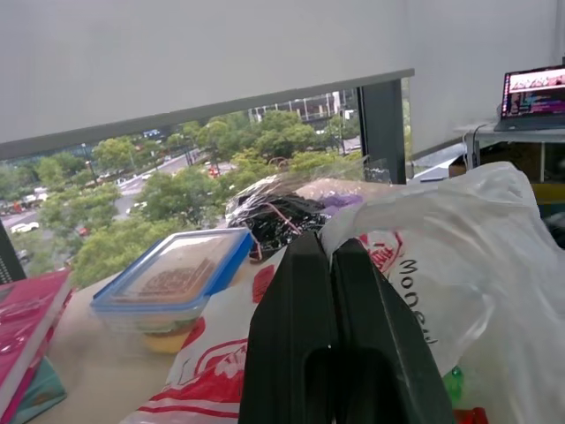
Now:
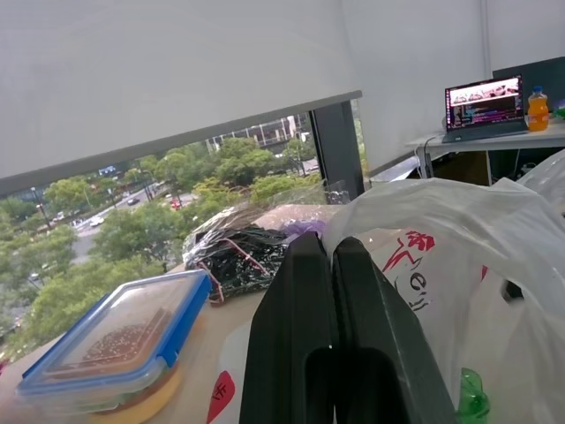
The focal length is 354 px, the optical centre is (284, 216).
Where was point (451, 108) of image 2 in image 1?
[509, 94]
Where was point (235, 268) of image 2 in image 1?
[274, 231]
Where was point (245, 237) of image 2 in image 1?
[286, 203]
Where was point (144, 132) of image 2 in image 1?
[197, 96]
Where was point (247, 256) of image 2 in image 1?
[286, 221]
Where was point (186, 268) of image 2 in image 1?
[229, 226]
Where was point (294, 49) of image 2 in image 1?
[349, 23]
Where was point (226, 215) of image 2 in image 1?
[269, 181]
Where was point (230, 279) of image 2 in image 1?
[269, 240]
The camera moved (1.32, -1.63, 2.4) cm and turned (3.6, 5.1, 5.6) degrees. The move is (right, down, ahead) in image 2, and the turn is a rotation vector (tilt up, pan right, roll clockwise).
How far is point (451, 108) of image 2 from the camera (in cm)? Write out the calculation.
Match in image 1: (509, 94)
Lens distortion: small
Without the rotation = (509, 94) rotated by (-3.6, -5.1, -5.6) degrees = (452, 105)
Parallax in y = 105 - 108 = -3 px, too small to triangulate
Estimated depth ≈ 108.0 cm
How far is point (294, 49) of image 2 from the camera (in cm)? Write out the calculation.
Match in image 1: (349, 23)
Lens distortion: small
Without the rotation = (349, 23) rotated by (-3.6, -5.1, -5.6) degrees = (298, 49)
Parallax in x = 298 - 294 = 4 px, too small to triangulate
Estimated depth ≈ 90.3 cm
